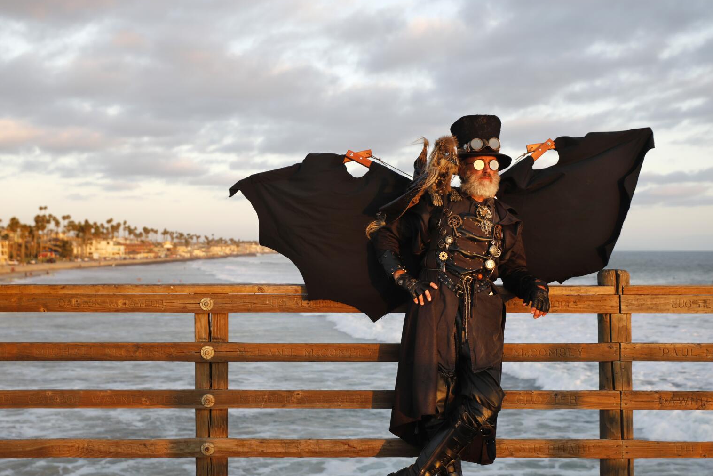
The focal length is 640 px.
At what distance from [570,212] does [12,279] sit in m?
76.3

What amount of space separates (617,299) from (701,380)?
968 cm

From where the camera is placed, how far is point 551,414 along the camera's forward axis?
8420mm

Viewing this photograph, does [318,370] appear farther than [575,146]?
Yes

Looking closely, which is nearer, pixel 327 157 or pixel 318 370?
pixel 327 157

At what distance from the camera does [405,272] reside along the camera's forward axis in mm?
3106

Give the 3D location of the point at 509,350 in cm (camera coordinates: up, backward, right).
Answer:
(-58, -330, 79)

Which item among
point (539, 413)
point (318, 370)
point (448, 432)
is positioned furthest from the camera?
point (318, 370)

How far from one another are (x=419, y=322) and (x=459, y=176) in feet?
2.55

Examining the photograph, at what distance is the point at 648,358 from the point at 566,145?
1.23 metres

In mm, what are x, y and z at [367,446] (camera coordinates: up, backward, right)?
(-1095, -3341, 58)

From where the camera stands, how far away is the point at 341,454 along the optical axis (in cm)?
333

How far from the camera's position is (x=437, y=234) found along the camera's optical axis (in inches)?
127

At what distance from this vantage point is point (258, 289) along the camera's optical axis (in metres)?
3.40

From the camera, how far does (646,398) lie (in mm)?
3365

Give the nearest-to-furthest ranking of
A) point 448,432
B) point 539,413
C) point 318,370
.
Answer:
point 448,432
point 539,413
point 318,370

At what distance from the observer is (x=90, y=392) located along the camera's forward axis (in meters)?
3.38

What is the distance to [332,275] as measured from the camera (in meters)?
3.38

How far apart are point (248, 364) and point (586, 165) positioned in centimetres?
956

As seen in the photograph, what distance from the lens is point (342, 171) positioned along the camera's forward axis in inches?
138

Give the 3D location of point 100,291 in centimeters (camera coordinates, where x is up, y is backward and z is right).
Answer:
(-28, -337, -136)

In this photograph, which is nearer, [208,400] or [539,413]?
[208,400]

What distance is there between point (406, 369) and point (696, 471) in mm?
4894
